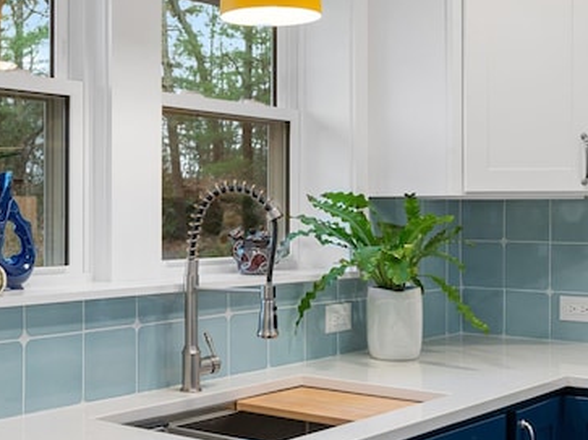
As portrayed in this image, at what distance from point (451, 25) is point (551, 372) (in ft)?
3.49

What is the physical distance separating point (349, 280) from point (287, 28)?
0.83m

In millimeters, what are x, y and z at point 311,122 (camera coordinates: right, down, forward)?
(57, -315, 3279)

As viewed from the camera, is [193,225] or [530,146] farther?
[530,146]

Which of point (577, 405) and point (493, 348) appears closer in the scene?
point (577, 405)

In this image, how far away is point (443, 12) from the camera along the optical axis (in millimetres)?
3093

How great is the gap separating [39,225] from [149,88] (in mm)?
442

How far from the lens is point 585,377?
2764mm

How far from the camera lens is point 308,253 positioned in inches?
127

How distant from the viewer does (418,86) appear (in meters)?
3.16

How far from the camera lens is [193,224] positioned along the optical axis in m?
2.44

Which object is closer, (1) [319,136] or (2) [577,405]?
(2) [577,405]

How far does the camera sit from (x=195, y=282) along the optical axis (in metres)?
2.47

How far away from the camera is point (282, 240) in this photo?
311 centimetres

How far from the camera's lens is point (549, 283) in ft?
11.6

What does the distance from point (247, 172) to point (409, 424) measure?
1.20 metres

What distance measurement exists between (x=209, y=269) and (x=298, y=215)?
38 cm

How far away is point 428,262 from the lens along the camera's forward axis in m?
3.54

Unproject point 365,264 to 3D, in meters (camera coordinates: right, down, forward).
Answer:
(0.20, 0.12, 2.85)

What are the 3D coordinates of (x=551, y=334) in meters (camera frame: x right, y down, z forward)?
(0.89, 0.39, 3.53)

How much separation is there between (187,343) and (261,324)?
0.66 feet
